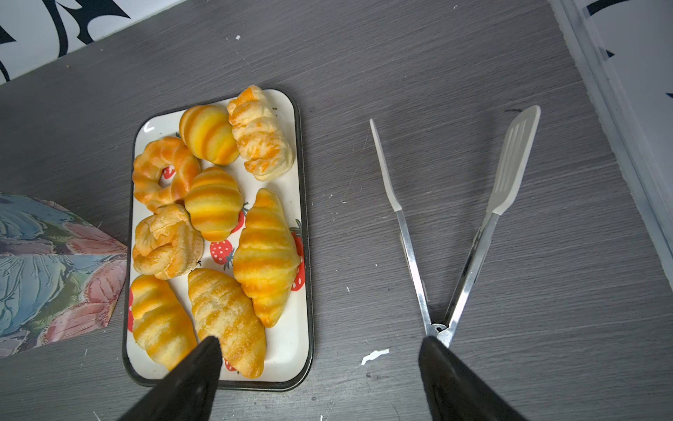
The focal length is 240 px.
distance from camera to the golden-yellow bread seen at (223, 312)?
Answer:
10.4 inches, roughly.
